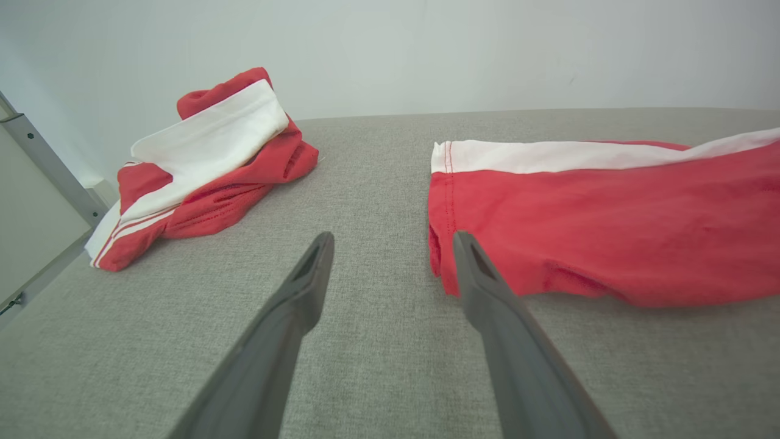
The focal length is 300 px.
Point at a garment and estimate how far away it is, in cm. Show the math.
Location: (215, 160)
Edge pixels: (156, 133), (219, 230)
Size in the image = sqrt((219 - 156)**2 + (230 - 133)**2) = 116 px
Actual size ~ 10.0 cm
Depth = focal length * actual size / size in the image = 300 * 10.0 / 116 = 25.9 cm
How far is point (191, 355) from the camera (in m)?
0.177
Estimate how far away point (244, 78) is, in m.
0.249
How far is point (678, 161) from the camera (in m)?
0.222
